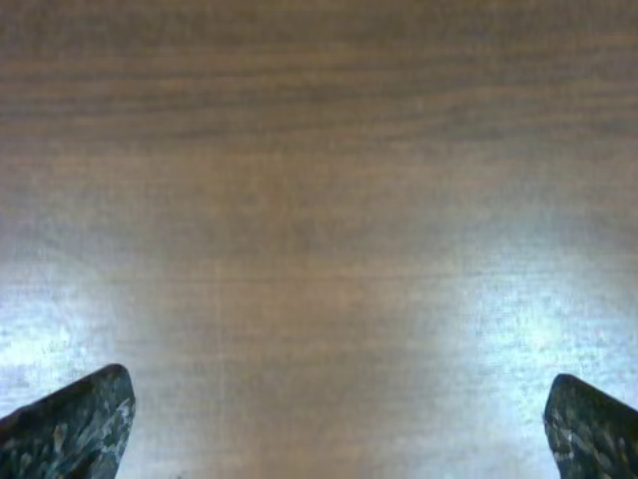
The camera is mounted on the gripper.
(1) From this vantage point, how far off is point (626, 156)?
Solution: It's 17.5cm away.
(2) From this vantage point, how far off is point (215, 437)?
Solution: It's 22.2cm away.
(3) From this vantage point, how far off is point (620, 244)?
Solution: It's 19.1cm away.
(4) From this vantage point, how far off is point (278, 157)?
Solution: It's 17.0cm away.
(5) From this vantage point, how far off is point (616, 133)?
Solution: It's 17.1cm away.
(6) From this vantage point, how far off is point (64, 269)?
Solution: It's 18.4cm away.
